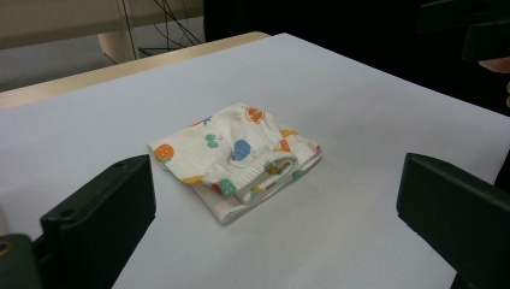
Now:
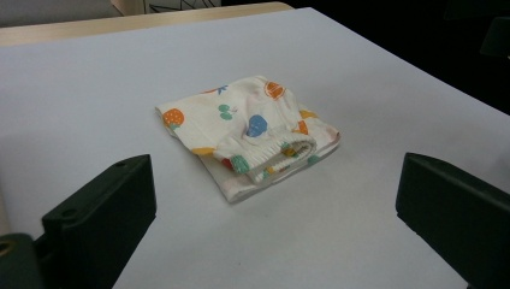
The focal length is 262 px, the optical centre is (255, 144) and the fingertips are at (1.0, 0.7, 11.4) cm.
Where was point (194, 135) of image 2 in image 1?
[184, 166]
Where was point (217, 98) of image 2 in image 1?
[203, 129]
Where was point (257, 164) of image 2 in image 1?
[243, 185]
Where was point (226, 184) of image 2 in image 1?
[217, 207]
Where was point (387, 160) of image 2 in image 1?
[370, 165]
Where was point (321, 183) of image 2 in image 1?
[307, 195]
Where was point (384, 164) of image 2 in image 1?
[367, 169]
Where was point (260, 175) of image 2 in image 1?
[248, 194]
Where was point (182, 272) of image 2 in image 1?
out of view
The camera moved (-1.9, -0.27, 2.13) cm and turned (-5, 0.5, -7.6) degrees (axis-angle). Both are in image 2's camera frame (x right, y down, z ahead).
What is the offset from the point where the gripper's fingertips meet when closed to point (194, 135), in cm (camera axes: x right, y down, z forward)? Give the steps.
Match in image 1: (184, 166)
Lens distortion: small
With the camera's turn undone = (184, 166) rotated by (5, -0.5, 7.6) degrees = (181, 133)
Disparity in x = 181 - 194 = -13 px
Pixels from centre = 181 - 255 = -74 px
Depth = (focal length × move right - pixels from centre × move ahead) / disparity = (262 × (-1.9) - (-74) × 2.13) / (-13) = (-497.8 - (-157.62)) / (-13) = -340.18 / (-13) = 26.2 cm
Right of the camera = (x - centre x) × depth / focal length = (194 - 255) × 26.2 / 262 = -6.1 cm
Down from the camera = (y - centre y) × depth / focal length = (135 - 144) × 26.2 / 262 = -0.9 cm
From the fingertips = (right, down, depth) - fingertips = (-6.1, -0.9, 26.2) - (1.0, 0.7, 11.4) = (-7.1, -1.6, 14.8) cm
Between the fingers? no
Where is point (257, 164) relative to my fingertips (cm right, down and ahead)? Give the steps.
Match in image 1: (243, 185)
Lens distortion: small
With the camera's turn undone = (243, 185) rotated by (5, -0.5, 7.6) degrees = (237, 160)
Disparity in x = 237 - 257 = -20 px
Pixels from centre = 237 - 255 = -18 px
Depth = (focal length × move right - pixels from centre × move ahead) / disparity = (262 × (-1.9) - (-18) × 2.13) / (-20) = (-497.8 - (-38.34)) / (-20) = -459.46 / (-20) = 23.0 cm
Right of the camera = (x - centre x) × depth / focal length = (257 - 255) × 23.0 / 262 = 0.2 cm
Down from the camera = (y - centre y) × depth / focal length = (164 - 144) × 23.0 / 262 = 1.8 cm
From the fingertips = (right, down, depth) - fingertips = (0.2, 1.8, 23.0) - (1.0, 0.7, 11.4) = (-0.8, 1.1, 11.6) cm
Between the fingers? no
